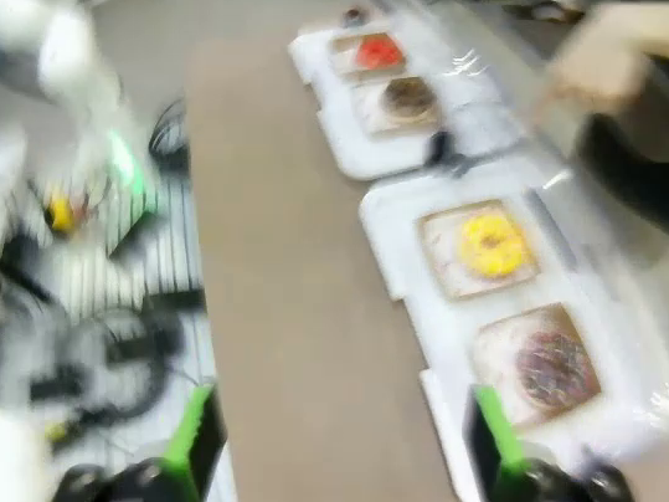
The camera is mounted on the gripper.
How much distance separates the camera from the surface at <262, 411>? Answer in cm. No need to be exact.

52 cm

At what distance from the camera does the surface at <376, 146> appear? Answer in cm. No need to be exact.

71 cm

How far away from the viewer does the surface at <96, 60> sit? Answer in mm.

716 mm

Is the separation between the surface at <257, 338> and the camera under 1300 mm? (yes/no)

yes

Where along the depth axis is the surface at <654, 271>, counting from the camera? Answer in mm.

570 mm

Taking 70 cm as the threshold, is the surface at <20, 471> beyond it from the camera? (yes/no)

no

